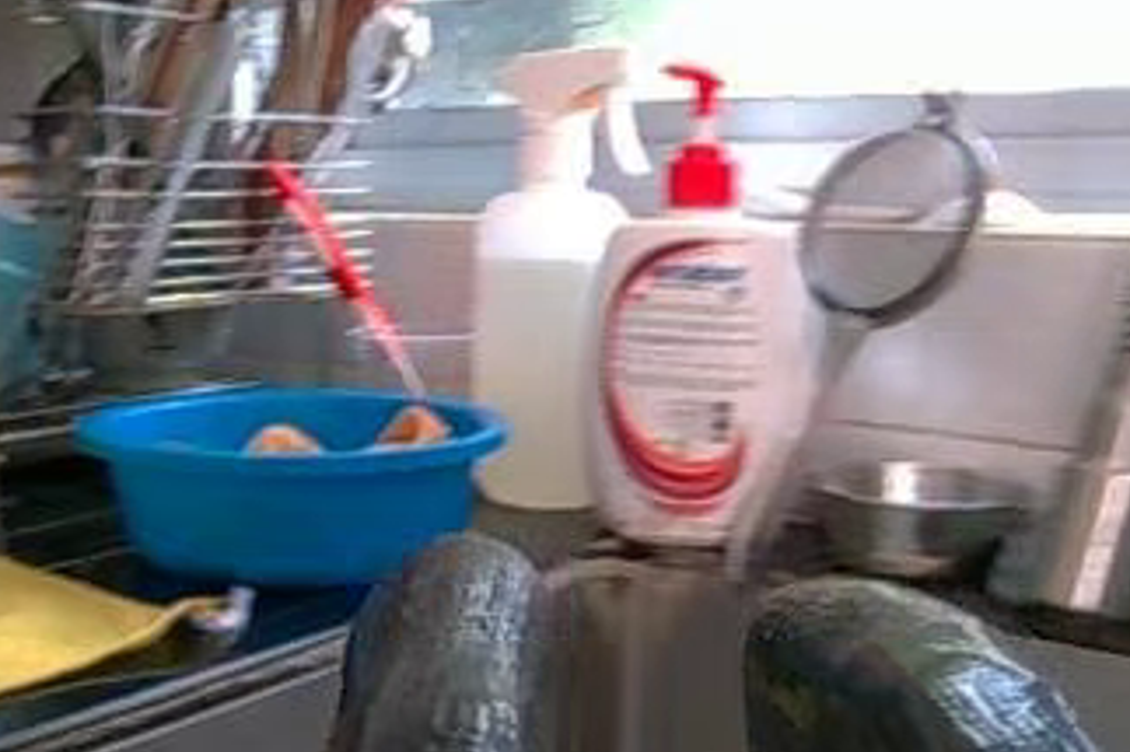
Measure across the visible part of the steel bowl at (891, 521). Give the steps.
True span ≈ 7.2 cm
Endpoints: (820, 521), (1016, 521)
Span in pixels = 1016 - 820 = 196 px
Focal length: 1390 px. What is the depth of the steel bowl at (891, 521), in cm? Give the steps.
Distance = focal length × true span / span in pixels = 1390 × 7.2 / 196 = 51.1 cm
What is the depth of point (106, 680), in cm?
41.4
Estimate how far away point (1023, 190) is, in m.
0.588
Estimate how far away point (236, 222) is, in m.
0.639
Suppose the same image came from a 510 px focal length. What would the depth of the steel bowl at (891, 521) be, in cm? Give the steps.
Distance = focal length × true span / span in pixels = 510 × 7.2 / 196 = 18.7 cm
